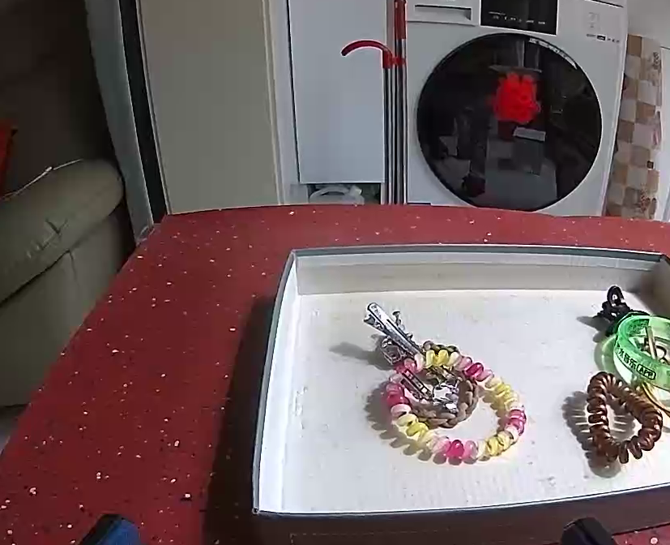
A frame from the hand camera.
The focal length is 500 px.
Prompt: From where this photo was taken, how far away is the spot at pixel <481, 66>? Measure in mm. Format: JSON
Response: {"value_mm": 1143}

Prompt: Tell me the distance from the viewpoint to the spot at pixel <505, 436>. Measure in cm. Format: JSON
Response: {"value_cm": 22.0}

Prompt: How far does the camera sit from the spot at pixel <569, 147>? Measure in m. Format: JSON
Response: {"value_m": 1.221}

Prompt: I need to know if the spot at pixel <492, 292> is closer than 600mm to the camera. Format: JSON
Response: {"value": true}

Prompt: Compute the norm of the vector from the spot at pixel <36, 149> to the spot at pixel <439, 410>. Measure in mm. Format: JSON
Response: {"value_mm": 1338}

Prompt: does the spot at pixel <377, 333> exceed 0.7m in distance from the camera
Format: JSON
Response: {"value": false}

